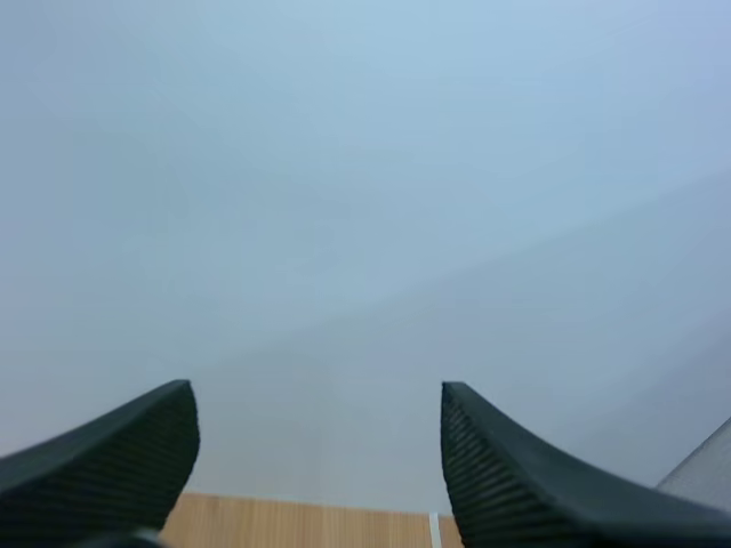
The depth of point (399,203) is 30.3 cm.
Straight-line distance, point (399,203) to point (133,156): 17.2 cm.
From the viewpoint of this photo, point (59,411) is 43.4 cm away.
